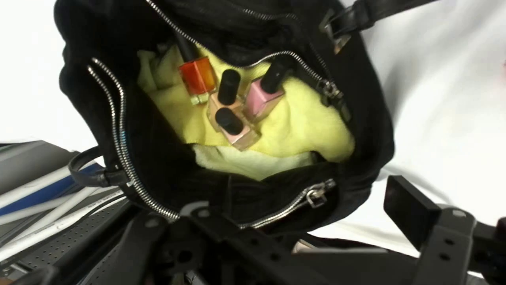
Question: Jaw opening for the pink bottle located at (266, 91)?
Answer: Approximately 30 mm

Question: How far away does the pink bottle located at (266, 91) sit from the point where this was shot?
Answer: Approximately 268 mm

